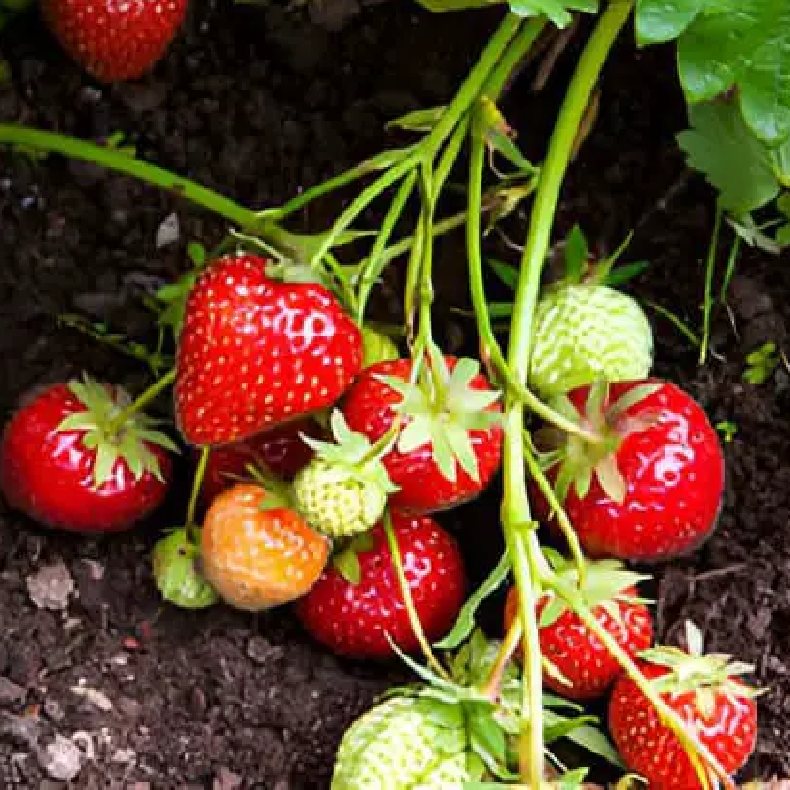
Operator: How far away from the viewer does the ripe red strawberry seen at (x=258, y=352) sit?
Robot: approximately 42 cm
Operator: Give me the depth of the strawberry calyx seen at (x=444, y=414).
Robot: approximately 41 cm
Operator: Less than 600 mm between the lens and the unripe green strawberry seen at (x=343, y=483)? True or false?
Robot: true
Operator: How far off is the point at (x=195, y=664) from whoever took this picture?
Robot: approximately 46 cm
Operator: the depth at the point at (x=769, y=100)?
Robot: approximately 41 cm
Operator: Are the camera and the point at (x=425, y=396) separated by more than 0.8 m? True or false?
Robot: false
